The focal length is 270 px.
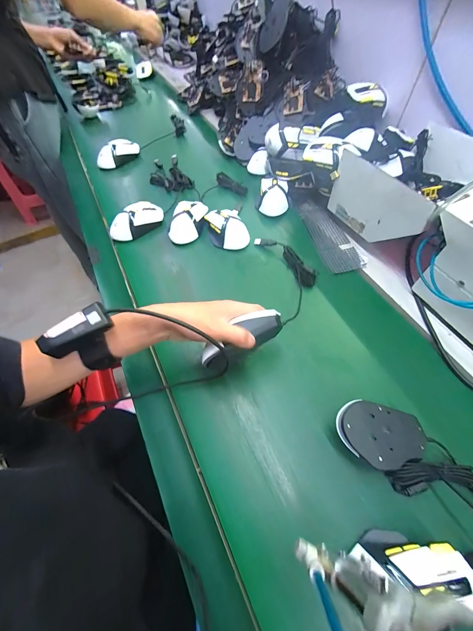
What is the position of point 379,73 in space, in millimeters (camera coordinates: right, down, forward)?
(376, -635, 701)

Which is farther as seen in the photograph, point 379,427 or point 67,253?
point 67,253

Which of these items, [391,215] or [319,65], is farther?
[319,65]

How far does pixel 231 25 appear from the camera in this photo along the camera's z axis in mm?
796

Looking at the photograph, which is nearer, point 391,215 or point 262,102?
point 391,215

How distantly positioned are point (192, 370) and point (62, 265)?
1.811 meters

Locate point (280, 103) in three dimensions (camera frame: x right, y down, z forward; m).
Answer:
(0.114, -0.546, 0.688)

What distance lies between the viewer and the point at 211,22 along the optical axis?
3.900 feet

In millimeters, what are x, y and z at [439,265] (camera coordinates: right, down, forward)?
(317, -78, 418)

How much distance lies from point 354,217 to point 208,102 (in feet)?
2.428

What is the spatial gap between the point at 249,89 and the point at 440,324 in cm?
73.5

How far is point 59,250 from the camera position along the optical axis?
1825 millimetres

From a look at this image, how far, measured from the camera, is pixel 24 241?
1.984 meters

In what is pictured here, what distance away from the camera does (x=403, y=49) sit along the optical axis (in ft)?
2.050

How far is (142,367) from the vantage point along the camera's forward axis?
42.8 centimetres

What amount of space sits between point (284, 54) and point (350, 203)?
471 mm

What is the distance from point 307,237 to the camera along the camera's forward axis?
59.3 cm

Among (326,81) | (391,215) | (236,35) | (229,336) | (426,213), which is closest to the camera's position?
(229,336)

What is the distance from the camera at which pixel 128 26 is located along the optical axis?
830mm

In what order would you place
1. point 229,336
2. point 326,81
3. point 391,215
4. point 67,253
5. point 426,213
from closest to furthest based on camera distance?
point 229,336 → point 426,213 → point 391,215 → point 326,81 → point 67,253

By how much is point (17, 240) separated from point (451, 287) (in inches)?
100.10

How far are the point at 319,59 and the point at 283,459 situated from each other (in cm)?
93.5

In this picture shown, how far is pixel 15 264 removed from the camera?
1802 millimetres
